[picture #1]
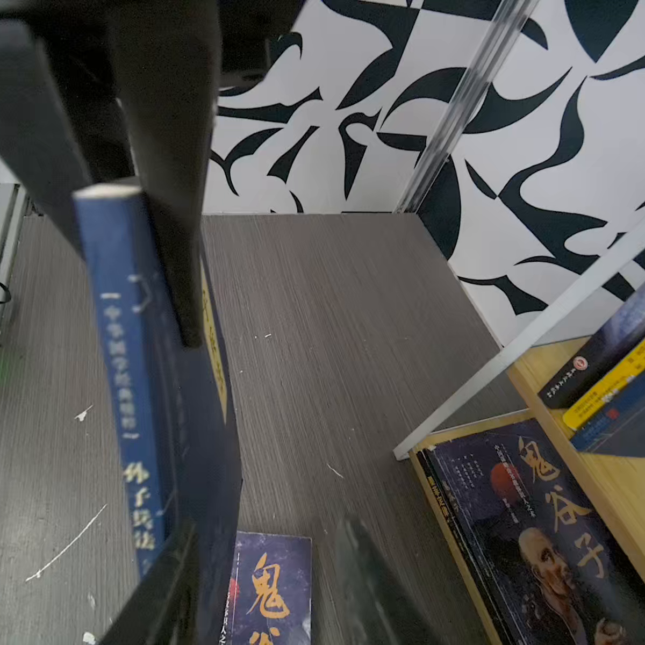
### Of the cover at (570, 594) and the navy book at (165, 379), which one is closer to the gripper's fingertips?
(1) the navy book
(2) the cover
1

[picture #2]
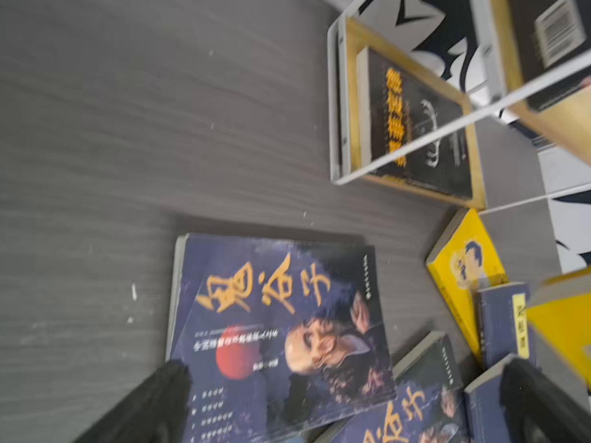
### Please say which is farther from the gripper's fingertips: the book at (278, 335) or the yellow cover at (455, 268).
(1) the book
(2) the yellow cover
2

